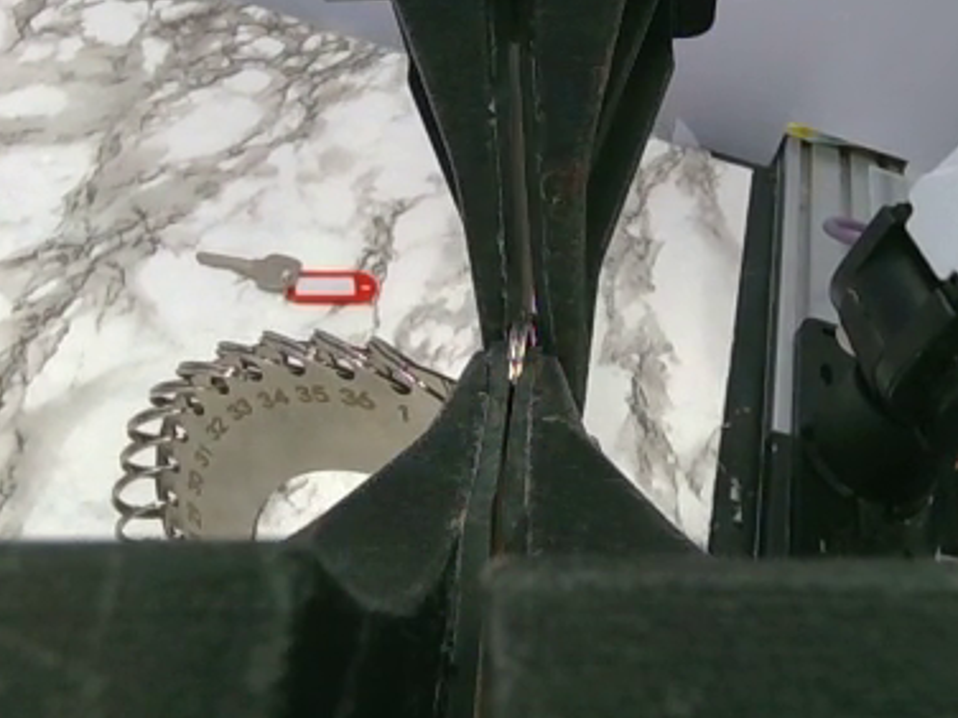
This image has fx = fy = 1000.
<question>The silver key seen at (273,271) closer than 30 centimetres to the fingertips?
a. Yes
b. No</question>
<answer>b</answer>
